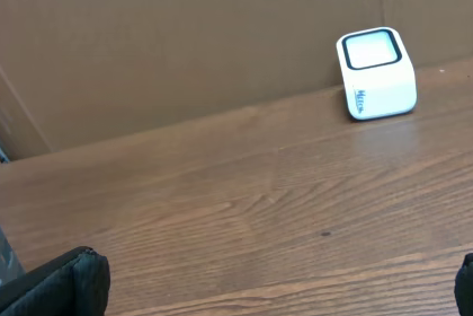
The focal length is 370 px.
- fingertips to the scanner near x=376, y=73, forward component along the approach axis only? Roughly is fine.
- Still 15 inches.
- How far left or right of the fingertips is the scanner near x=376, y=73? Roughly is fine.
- About 5 inches to the right, I think.
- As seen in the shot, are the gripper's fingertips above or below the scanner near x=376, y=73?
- The gripper's fingertips appear below the scanner near x=376, y=73 in the shot.
